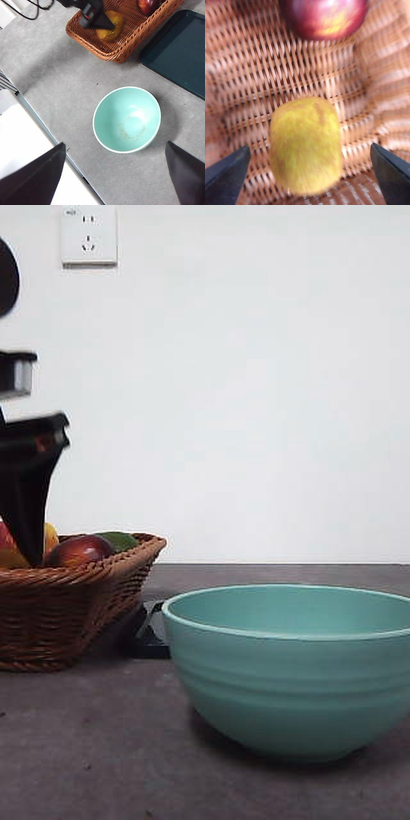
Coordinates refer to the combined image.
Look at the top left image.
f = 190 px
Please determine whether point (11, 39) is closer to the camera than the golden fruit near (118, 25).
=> no
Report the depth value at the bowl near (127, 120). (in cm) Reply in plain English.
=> The camera is 37.6 cm from the bowl near (127, 120).
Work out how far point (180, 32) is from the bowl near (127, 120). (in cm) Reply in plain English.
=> My estimate is 22.6 cm.
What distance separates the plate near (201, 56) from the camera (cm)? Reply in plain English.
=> Looks like 36.7 cm.
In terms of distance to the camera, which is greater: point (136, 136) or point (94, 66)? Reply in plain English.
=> Farther: point (94, 66)
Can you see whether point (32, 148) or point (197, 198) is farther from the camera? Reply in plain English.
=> My answer is point (32, 148).
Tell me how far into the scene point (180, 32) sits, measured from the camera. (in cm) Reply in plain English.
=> It's roughly 40.9 cm from the lens.
